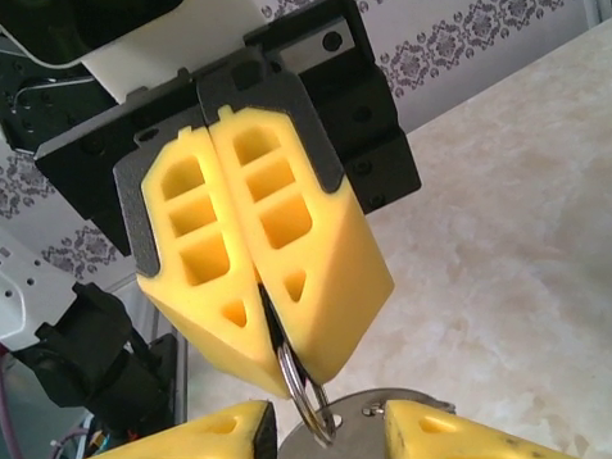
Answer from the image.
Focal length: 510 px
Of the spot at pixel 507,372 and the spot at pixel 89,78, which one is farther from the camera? The spot at pixel 507,372.
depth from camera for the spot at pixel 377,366 41.9 centimetres.
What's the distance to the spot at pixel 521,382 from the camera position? 34.4 centimetres.
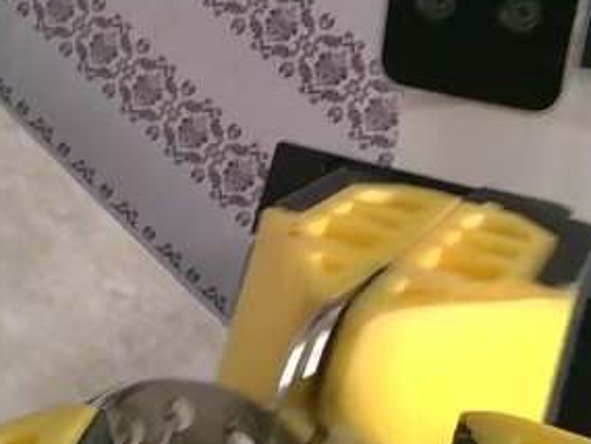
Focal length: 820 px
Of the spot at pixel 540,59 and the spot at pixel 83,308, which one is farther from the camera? The spot at pixel 83,308.
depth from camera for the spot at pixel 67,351 53.7 centimetres.
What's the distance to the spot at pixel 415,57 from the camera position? 17.9 centimetres.
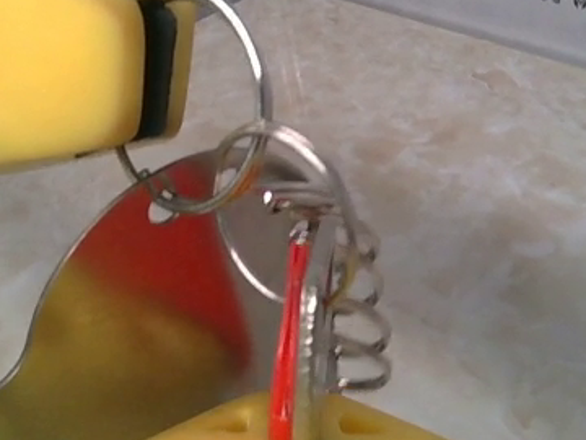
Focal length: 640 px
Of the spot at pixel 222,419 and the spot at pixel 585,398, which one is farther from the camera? The spot at pixel 585,398.
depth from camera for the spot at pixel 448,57 61.4 centimetres.
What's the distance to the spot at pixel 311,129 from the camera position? 55.5 centimetres.
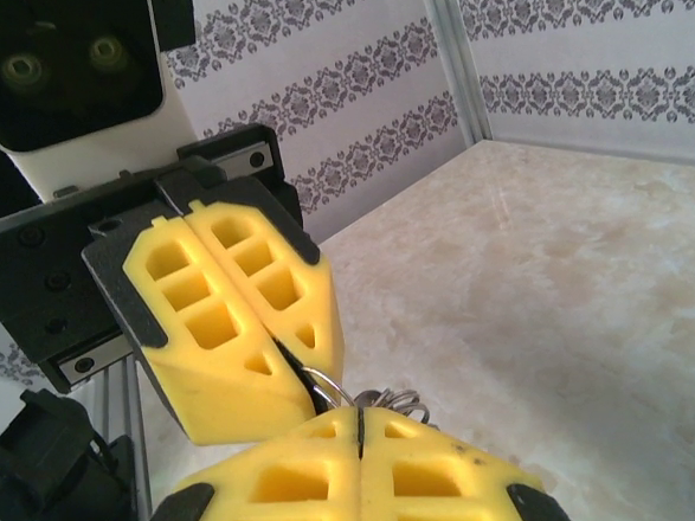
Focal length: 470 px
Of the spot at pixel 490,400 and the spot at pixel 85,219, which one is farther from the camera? The spot at pixel 490,400.
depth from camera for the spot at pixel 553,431 35.2 centimetres.
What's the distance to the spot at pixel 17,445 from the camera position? 38.1 centimetres.
